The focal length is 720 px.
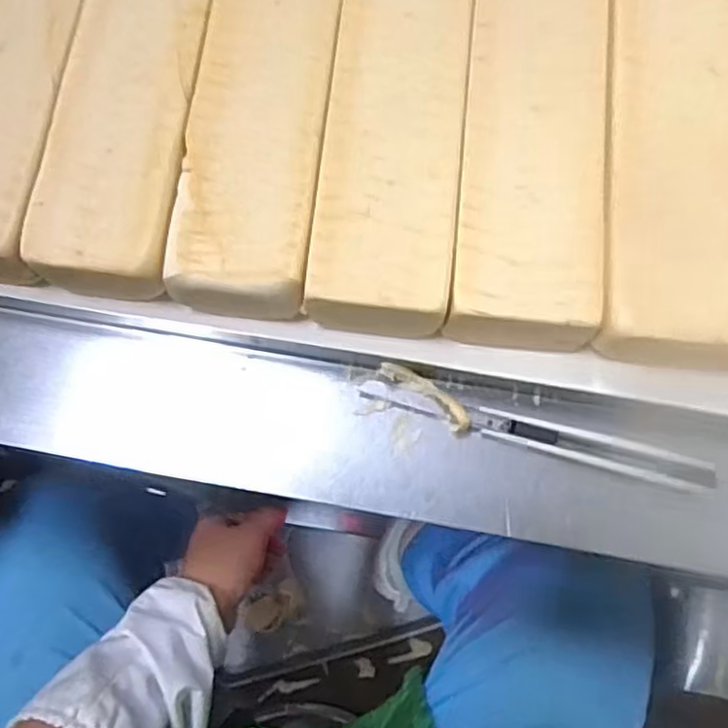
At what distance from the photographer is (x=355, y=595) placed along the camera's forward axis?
3.879 ft

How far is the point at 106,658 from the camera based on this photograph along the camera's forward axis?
43.9cm

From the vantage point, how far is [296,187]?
39.1cm

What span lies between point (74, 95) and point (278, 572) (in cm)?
92.6

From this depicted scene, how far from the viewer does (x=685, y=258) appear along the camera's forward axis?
0.386 meters

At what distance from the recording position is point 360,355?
0.409 m

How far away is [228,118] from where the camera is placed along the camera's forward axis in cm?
40.2

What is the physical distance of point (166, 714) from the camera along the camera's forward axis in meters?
0.446

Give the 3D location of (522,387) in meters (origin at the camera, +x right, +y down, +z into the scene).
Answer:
(0.089, 0.014, 0.415)

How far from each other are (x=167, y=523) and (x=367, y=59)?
0.610 meters

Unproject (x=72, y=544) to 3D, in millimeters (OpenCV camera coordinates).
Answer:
(-230, 143, 548)

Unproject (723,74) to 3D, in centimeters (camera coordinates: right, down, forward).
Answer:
(20.0, -16.2, 41.5)

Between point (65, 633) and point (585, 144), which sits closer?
point (585, 144)

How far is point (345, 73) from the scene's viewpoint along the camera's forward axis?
41.1cm

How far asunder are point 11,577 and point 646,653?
481 millimetres

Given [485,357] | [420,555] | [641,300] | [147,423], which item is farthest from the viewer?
[420,555]

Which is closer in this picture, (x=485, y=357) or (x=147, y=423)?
(x=485, y=357)

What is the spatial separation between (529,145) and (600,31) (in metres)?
0.087

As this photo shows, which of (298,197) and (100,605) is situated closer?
(298,197)

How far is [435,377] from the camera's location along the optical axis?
0.412 meters

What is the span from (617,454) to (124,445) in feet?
0.992

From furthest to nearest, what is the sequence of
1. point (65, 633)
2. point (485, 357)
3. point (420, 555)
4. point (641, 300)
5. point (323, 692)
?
point (323, 692)
point (420, 555)
point (65, 633)
point (485, 357)
point (641, 300)

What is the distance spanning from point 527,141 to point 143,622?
387mm
